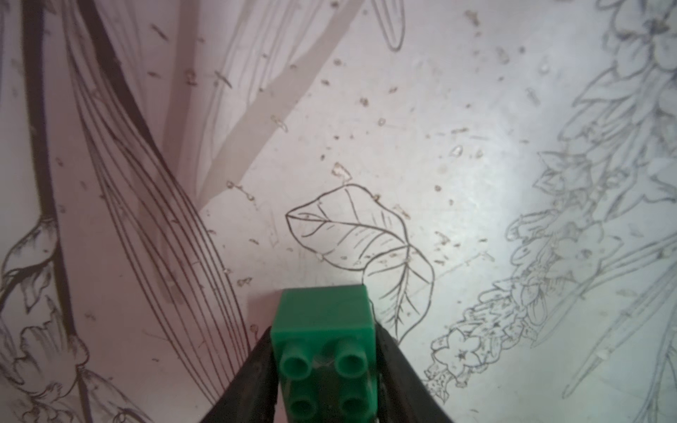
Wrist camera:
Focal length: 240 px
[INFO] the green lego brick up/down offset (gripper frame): up 0.02 metres
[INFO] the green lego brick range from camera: 0.07 metres
